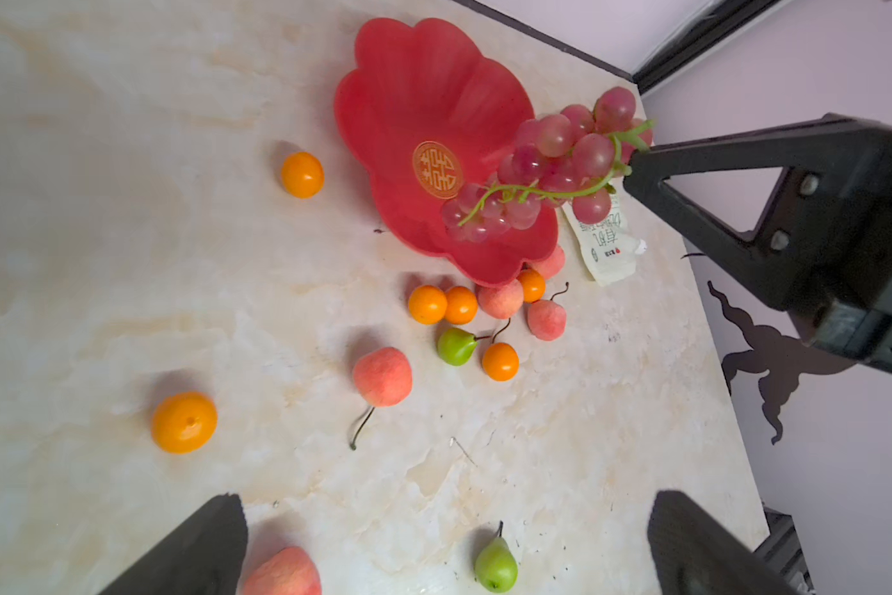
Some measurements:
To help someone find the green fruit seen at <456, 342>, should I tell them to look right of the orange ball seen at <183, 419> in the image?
yes
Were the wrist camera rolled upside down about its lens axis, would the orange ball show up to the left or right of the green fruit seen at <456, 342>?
right
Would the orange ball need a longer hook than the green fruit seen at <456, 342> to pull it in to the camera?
no
